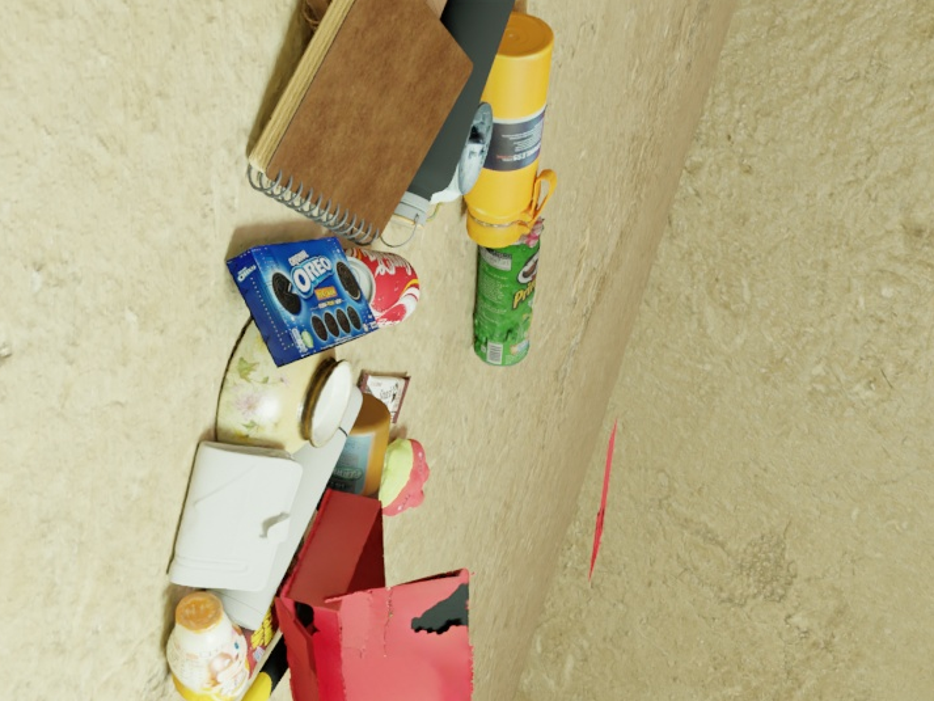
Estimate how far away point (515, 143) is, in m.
1.144
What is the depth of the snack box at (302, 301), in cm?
87.2
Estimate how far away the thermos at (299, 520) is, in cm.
100.8
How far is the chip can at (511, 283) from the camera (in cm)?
143.3
